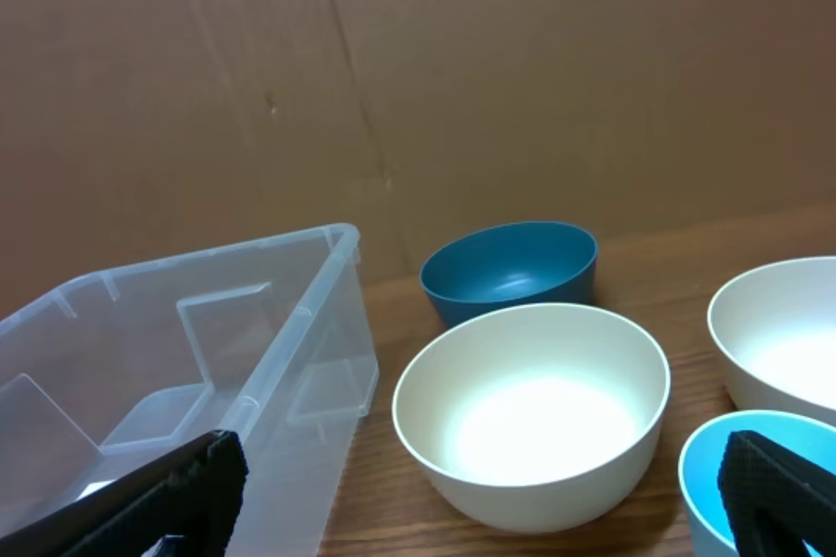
**Would the hand remain short of the white bowl @ (525, 410) following a 20 inches forward move along its axis?**
Nope

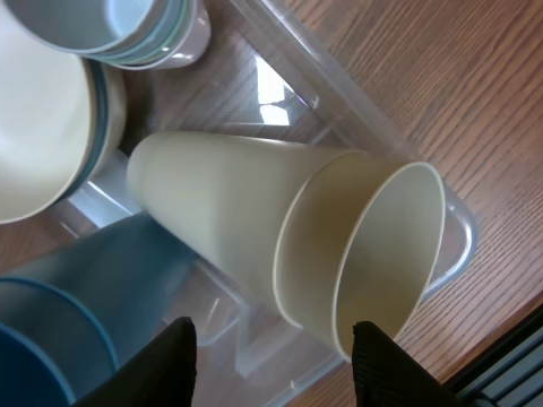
**Would the hand remain short of the blue cup @ (39, 328) following a 2 inches forward move along its axis?**
Nope

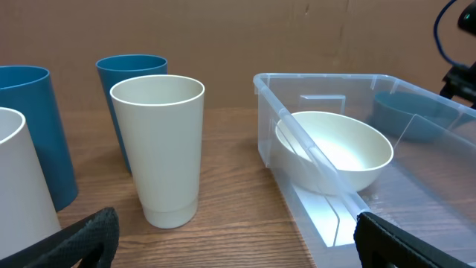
**Would the hand remain short of the container @ (326, 78) following a 6 inches forward move along its axis?**
Yep

